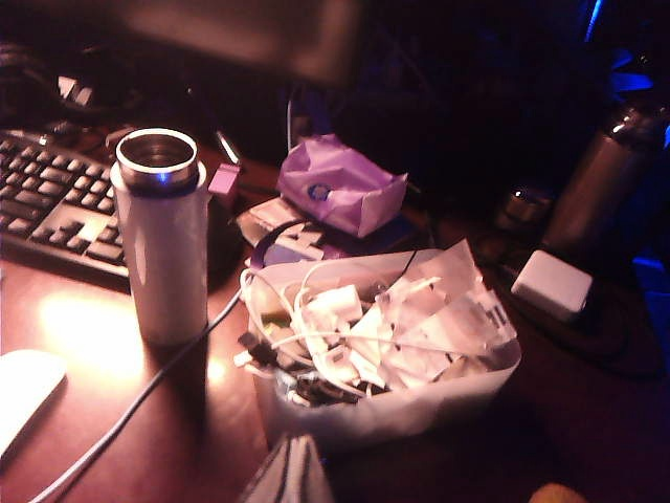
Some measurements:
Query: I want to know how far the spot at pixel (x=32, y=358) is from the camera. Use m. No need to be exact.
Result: 0.41 m
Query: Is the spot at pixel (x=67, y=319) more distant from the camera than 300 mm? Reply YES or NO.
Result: YES
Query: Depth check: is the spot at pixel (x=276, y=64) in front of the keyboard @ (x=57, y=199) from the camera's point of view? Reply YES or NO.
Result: NO
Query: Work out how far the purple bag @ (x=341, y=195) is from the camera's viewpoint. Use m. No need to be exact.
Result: 0.57 m
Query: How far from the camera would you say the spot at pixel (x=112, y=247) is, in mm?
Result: 502 mm
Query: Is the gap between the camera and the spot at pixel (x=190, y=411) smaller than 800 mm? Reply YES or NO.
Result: YES
